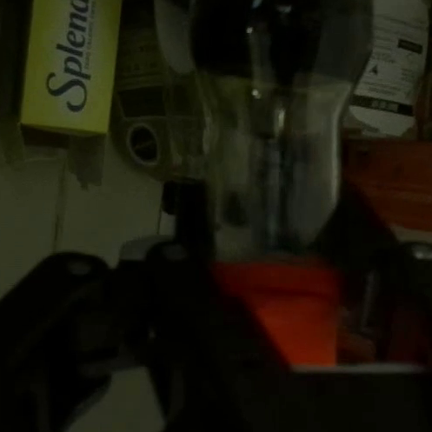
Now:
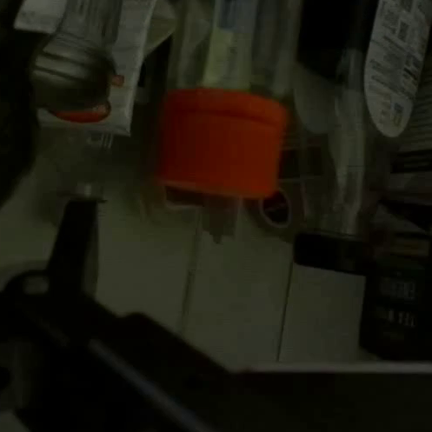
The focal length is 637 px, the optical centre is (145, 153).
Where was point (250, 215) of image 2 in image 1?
[117, 151]
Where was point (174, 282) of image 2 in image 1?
[41, 229]
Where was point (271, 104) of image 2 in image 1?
moved
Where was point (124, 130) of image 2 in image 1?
out of view
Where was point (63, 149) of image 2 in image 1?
out of view
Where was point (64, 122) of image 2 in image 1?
out of view
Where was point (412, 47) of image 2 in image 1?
out of view
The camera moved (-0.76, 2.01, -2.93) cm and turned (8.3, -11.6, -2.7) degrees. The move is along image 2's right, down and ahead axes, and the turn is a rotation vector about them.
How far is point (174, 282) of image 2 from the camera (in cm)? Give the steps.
Same point in image 1: (41, 229)
Lens distortion: small
Without the rotation = (41, 229) rotated by (-8.3, 11.6, 2.7) degrees = (164, 321)
Shift in y = 321 − 282 = 39 px
Pixels from centre = 321 − 153 = 168 px
Depth = (focal length × move down − pixels from centre × move ahead) / shift = (637 × 2.01 − 168 × (-2.93)) / 39 = (1280.37 − (-492.24)) / 39 = 1772.61 / 39 = 45.5 cm
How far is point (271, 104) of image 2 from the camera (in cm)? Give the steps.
Same point in image 1: it moved, so can't triangulate
Depth ≈ 15.5 cm
